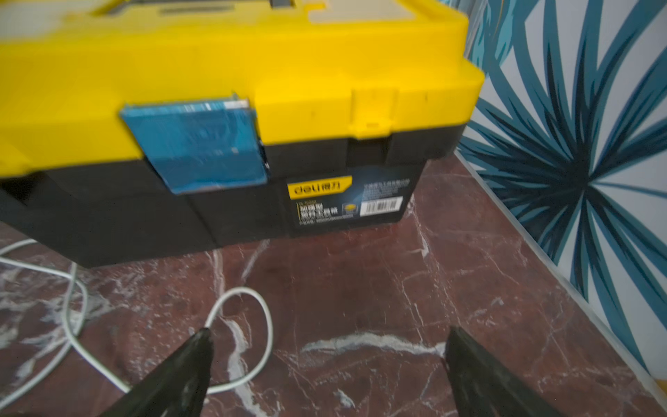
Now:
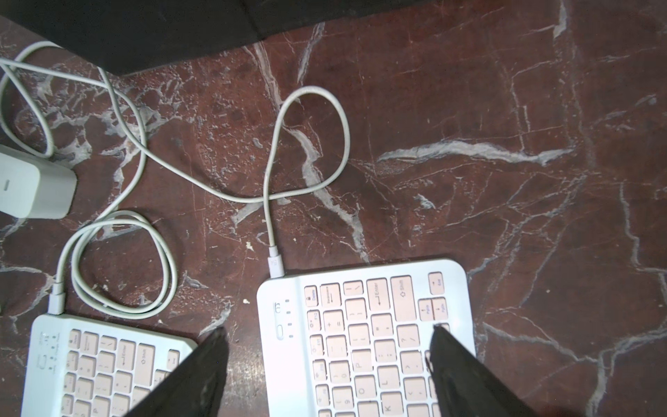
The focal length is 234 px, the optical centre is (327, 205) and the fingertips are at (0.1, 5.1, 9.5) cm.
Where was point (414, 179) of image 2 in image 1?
[334, 372]
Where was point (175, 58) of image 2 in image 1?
[144, 257]
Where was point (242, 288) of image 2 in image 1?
out of view
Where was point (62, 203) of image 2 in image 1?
out of view
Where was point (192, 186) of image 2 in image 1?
[104, 382]
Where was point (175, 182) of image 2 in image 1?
[86, 378]
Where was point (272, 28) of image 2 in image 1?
[228, 241]
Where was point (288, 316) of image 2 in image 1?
out of view
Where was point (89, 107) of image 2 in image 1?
[41, 293]
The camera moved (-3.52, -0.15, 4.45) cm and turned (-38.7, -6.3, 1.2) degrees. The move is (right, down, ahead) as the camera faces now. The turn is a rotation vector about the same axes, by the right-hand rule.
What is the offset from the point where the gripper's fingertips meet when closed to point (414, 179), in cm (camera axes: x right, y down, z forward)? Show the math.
Match in image 1: (334, 372)
Lens distortion: small
Corrected for the turn = (334, 372) rotated by (38.7, 6.3, -1.2) degrees = (359, 192)
Disparity in x = 359 − 414 = -55 px
Pixels from centre = 359 − 327 = 32 px
Depth = (focal length × move right − pixels from centre × move ahead) / disparity = (234 × (-3.52) − 32 × 4.45) / (-55) = (-823.68 − 142.4) / (-55) = -966.08 / (-55) = 17.6 cm
Right of the camera ≈ 6.5 cm
Down from the camera ≈ -1.8 cm
From the fingertips = (right, down, depth) − fingertips = (6.5, -1.8, 17.6) − (0.1, 5.1, 9.5) = (6.4, -6.9, 8.1) cm
Between the fingers? no
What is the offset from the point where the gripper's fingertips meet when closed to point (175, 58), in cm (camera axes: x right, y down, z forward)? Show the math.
Match in image 1: (144, 257)
Lens distortion: small, but non-square pixels can throw off triangulation
Estimated depth ≈ 18.4 cm
Right of the camera ≈ -12.0 cm
Down from the camera ≈ -10.8 cm
From the fingertips = (right, down, depth) − fingertips = (-12.0, -10.8, 18.4) − (0.1, 5.1, 9.5) = (-12.1, -15.9, 8.9) cm
Between the fingers? no
